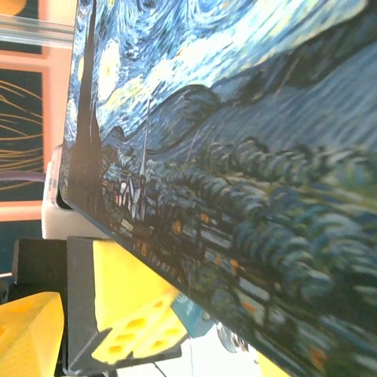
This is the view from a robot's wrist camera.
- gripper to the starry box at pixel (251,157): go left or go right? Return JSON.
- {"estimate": "right"}
